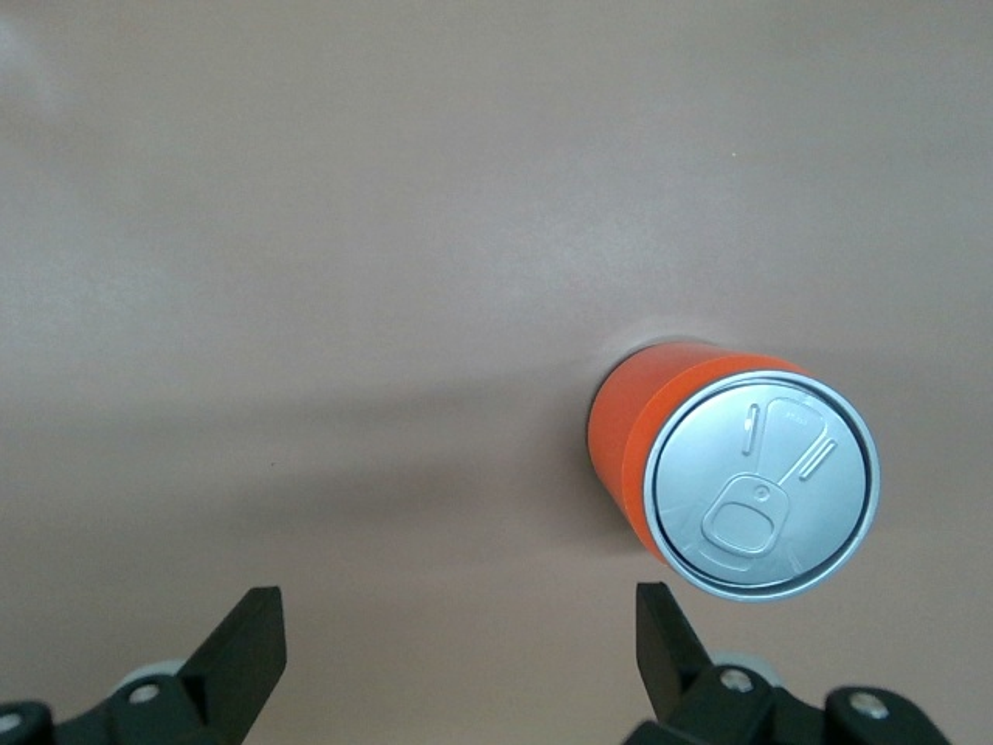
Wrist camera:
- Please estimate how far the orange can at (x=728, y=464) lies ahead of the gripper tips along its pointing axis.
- 246 mm
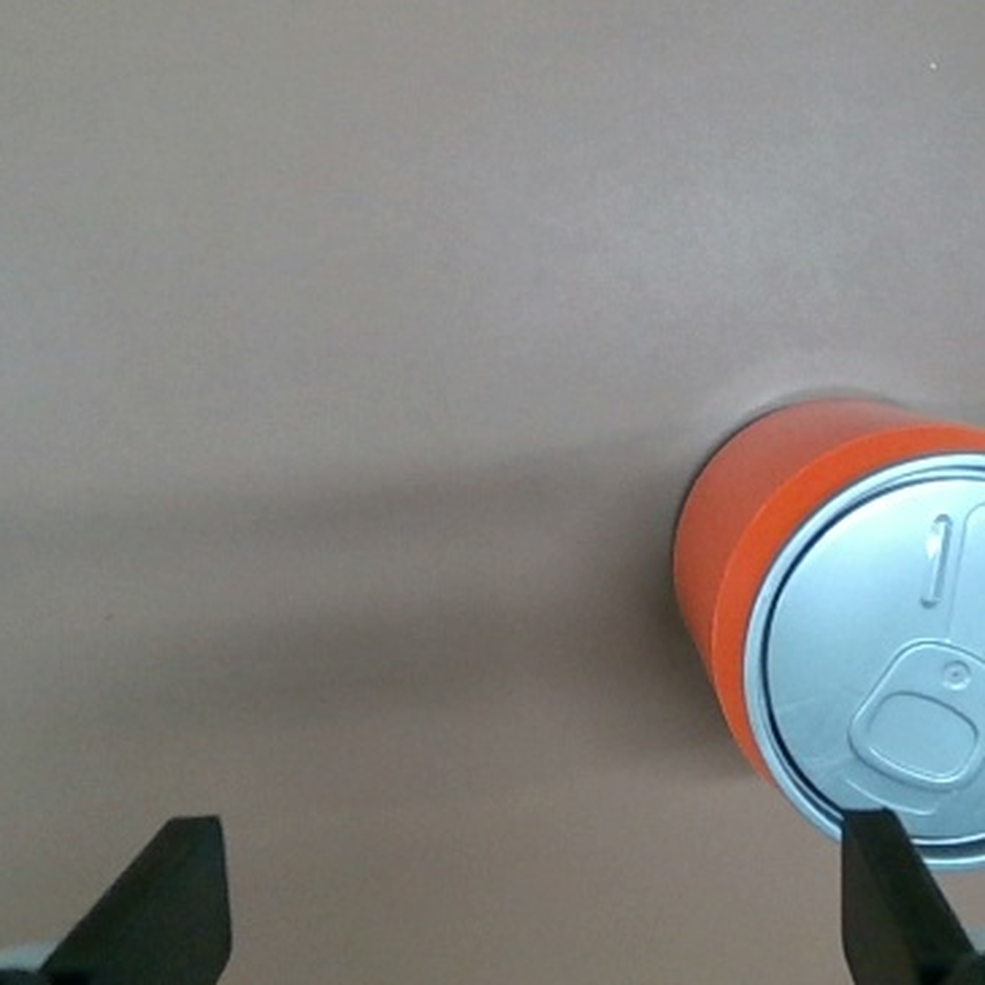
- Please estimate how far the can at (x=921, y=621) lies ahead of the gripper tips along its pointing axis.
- 233 mm
